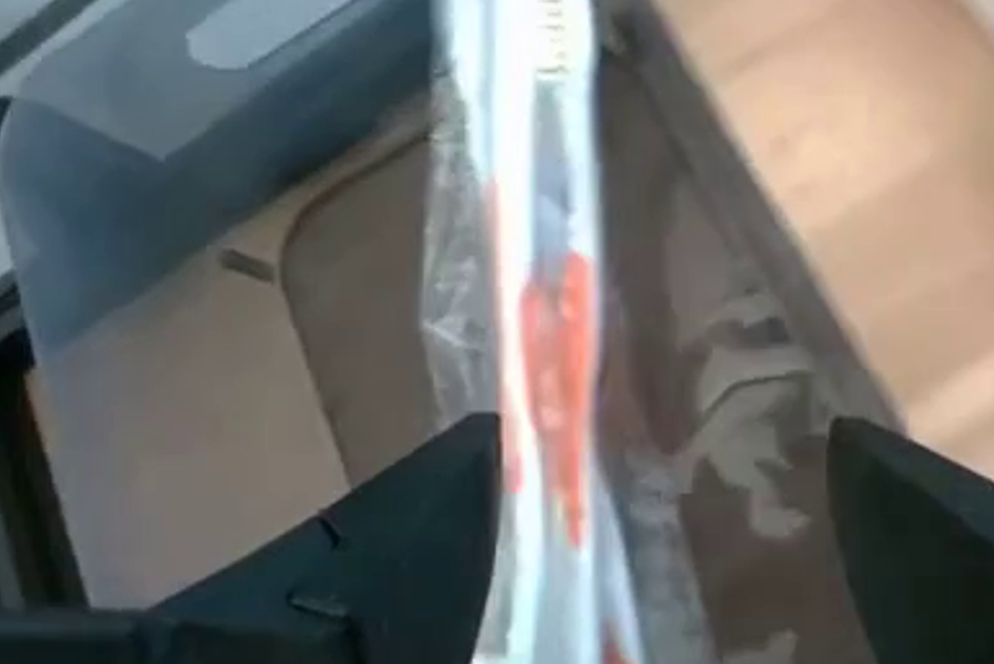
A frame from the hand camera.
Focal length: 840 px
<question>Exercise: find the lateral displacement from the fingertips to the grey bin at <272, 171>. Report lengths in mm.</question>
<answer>Just about 101mm left.</answer>
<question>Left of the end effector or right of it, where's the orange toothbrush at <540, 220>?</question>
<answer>Left.</answer>
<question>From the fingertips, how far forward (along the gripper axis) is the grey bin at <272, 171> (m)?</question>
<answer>The grey bin at <272, 171>: 0.142m.</answer>
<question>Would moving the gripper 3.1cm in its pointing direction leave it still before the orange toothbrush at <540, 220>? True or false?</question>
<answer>True.</answer>
